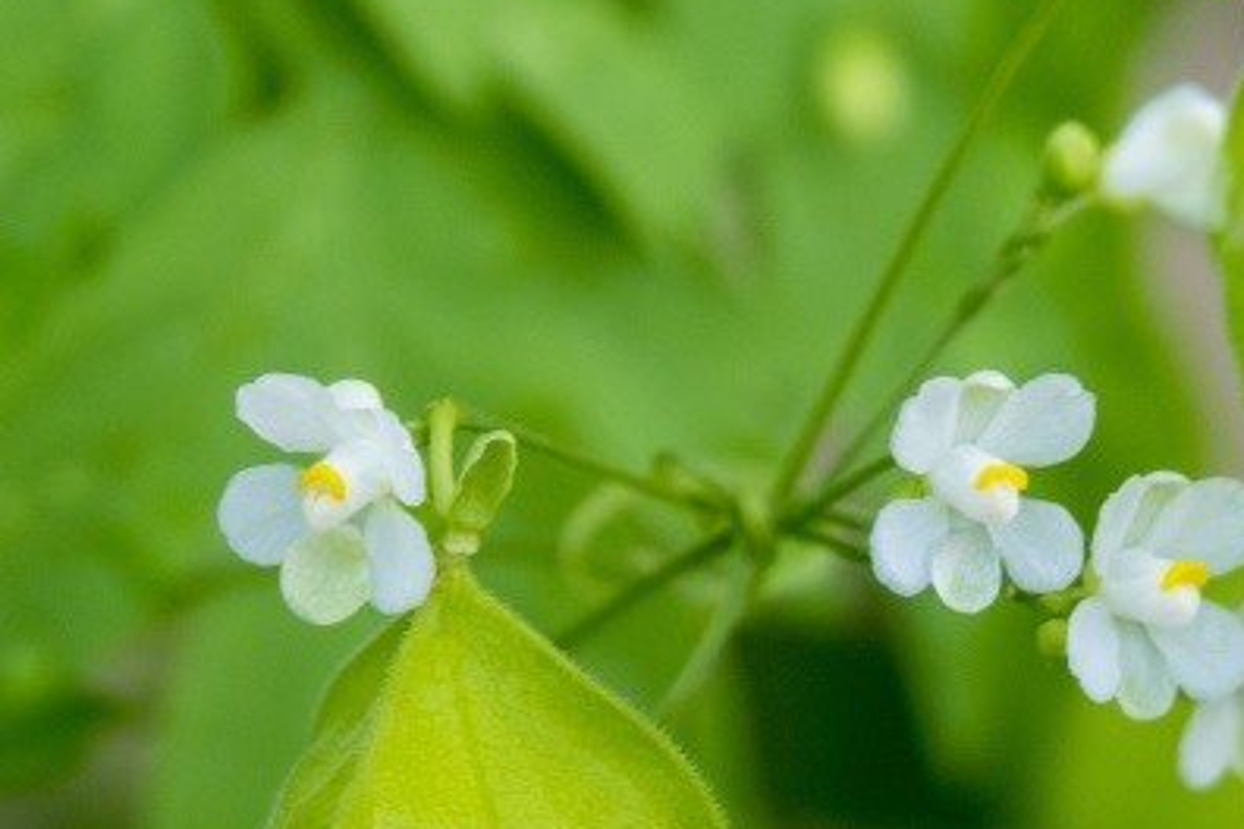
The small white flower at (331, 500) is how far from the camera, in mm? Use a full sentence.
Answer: The small white flower at (331, 500) is at a depth of 186 millimetres.
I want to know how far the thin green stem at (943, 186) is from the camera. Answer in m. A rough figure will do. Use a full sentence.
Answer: The thin green stem at (943, 186) is at a depth of 0.20 metres.
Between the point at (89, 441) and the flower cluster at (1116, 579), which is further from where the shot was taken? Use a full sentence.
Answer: Of the flower cluster at (1116, 579) and the point at (89, 441), the one with the larger depth is the point at (89, 441).
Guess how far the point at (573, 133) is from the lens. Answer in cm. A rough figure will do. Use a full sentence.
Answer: The distance between the lens and the point at (573, 133) is 27 centimetres.
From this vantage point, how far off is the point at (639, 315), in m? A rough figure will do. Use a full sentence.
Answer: The camera sees the point at (639, 315) at a depth of 0.27 metres.
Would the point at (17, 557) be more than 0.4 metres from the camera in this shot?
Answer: no
